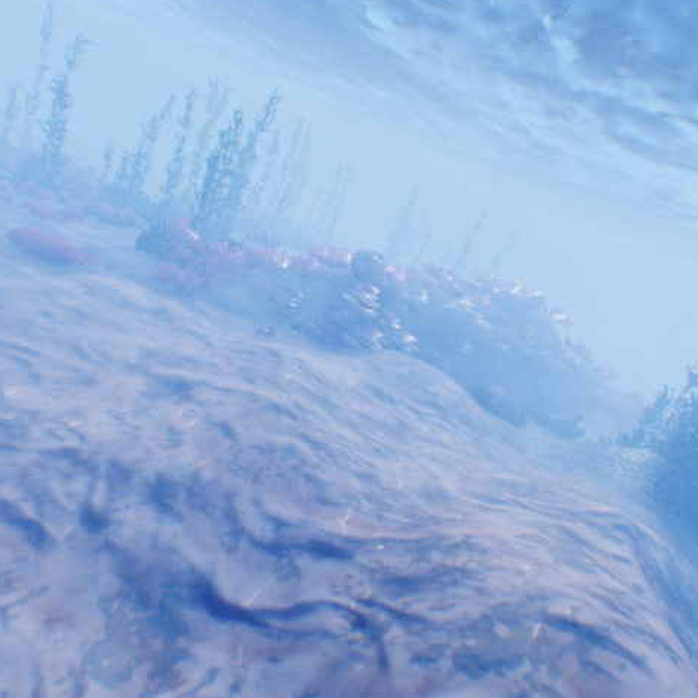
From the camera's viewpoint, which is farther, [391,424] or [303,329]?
[303,329]

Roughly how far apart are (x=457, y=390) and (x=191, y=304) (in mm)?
9675

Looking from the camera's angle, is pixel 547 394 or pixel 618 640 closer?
pixel 618 640

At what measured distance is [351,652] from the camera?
208 inches

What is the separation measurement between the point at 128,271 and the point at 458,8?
48.0 feet

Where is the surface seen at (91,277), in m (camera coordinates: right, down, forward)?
(-8.42, -2.35, 14.86)

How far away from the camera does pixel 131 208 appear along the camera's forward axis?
25592 mm

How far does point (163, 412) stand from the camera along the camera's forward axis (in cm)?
910

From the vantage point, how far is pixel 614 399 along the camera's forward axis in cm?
2562

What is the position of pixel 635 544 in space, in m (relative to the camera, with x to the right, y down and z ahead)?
(4.84, 3.26, 8.74)

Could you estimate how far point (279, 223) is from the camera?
41341 mm

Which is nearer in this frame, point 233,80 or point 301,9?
point 301,9

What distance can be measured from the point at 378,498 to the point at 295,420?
2439mm

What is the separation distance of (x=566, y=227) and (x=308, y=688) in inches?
3277

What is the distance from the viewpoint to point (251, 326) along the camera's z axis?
17.0 metres

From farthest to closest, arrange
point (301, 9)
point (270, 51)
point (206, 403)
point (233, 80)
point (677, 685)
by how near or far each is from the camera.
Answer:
1. point (233, 80)
2. point (270, 51)
3. point (301, 9)
4. point (206, 403)
5. point (677, 685)

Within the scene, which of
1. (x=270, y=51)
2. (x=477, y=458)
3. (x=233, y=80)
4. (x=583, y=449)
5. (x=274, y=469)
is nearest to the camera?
(x=274, y=469)

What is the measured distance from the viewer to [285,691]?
5142 mm

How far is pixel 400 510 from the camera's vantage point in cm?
847

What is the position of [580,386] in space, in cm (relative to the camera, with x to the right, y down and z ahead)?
(1224, 181, 2629)

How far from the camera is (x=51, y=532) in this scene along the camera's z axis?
6.14m

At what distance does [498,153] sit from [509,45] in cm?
2283

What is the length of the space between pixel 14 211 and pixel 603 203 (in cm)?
4283
